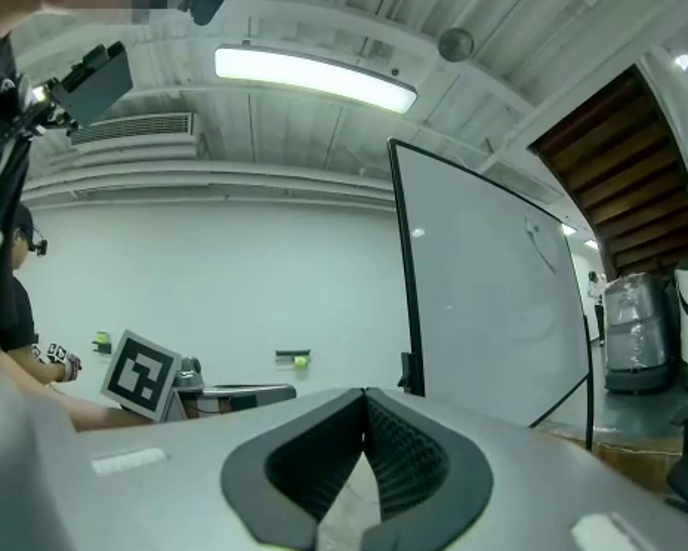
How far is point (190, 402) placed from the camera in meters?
0.157

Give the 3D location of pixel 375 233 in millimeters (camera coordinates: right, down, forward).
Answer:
(337, -464, 2400)

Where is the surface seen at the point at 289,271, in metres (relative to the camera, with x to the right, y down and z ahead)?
(-0.514, -0.035, 2.074)

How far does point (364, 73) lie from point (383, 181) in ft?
3.473

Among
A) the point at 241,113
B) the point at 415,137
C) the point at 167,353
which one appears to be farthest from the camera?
the point at 415,137

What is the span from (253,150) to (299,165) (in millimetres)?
481

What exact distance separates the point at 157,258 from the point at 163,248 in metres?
0.114

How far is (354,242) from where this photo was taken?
2.312 m

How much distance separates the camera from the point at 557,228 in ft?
2.857

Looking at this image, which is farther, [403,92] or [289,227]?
[289,227]

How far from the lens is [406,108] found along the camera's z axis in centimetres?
119.8

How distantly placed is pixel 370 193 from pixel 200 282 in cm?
180.0

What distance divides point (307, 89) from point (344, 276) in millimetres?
1572

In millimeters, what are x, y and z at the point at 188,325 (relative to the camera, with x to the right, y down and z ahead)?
(-1368, 425, 1746)

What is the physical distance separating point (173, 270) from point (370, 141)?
218.1 cm

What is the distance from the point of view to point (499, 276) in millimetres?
581

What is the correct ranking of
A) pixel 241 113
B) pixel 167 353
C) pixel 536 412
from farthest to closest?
pixel 241 113 > pixel 536 412 > pixel 167 353

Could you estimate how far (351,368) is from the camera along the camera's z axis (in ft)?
6.374

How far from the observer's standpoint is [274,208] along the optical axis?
2208mm

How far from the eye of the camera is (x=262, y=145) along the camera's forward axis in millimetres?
1895

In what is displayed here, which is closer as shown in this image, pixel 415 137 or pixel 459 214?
pixel 459 214

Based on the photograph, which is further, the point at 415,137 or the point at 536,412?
the point at 415,137

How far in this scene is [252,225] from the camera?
211.1 cm
